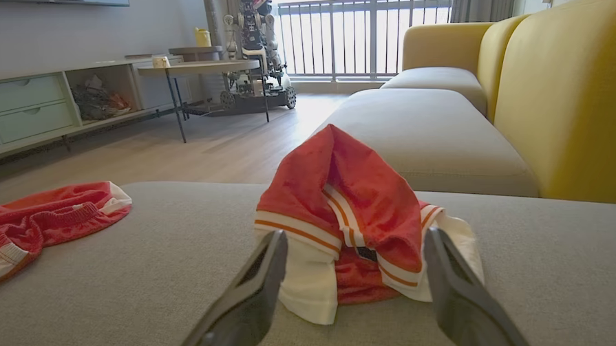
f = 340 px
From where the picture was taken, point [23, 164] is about 217.8 centimetres away.
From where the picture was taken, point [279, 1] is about 419.4 centimetres away.
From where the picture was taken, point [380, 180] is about 28.5 centimetres away.
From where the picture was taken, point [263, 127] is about 264.0 centimetres away.
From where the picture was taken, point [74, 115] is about 221.1 centimetres away.
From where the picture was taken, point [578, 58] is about 57.2 centimetres away.
